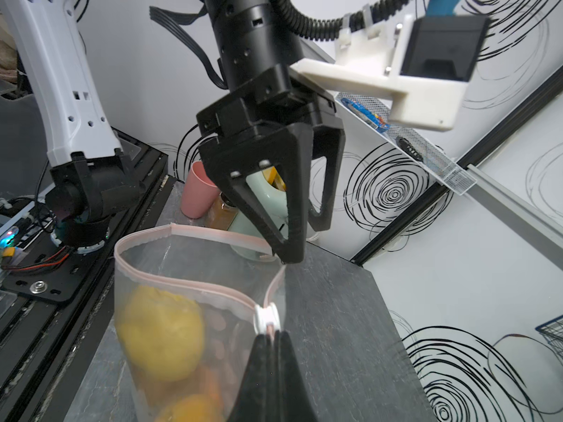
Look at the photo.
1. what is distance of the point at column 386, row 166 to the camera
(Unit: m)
Around 0.695 meters.
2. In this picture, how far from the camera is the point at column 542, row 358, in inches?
Depth: 18.7 inches.
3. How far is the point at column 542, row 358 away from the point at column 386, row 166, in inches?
It comes to 19.1 inches.
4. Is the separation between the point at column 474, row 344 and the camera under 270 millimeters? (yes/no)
no
